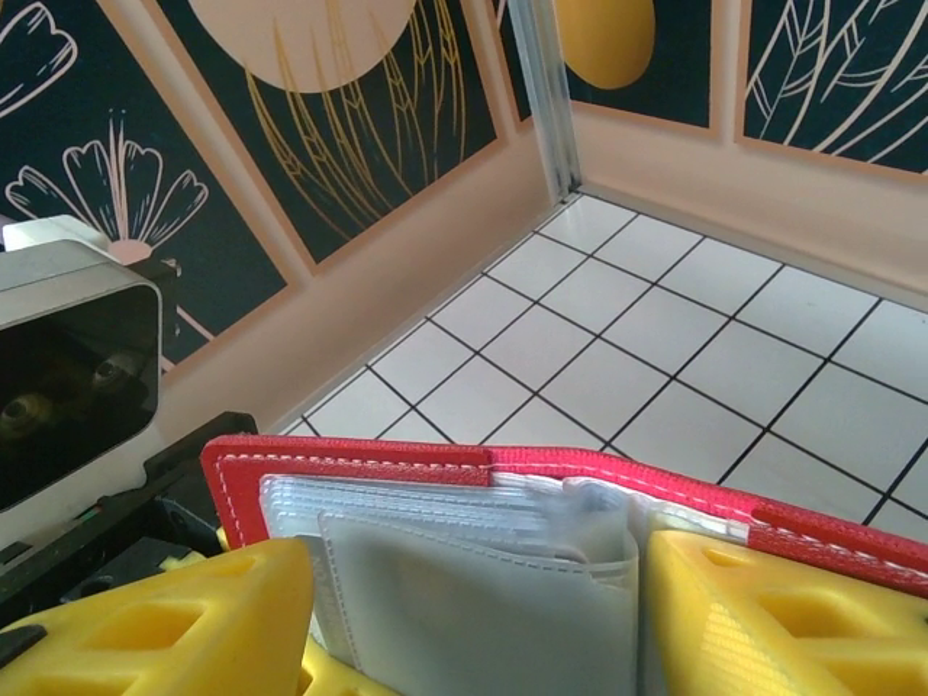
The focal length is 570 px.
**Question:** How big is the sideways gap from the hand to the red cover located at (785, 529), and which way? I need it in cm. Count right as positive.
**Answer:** 4.1

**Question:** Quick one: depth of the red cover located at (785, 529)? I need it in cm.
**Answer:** 7.7

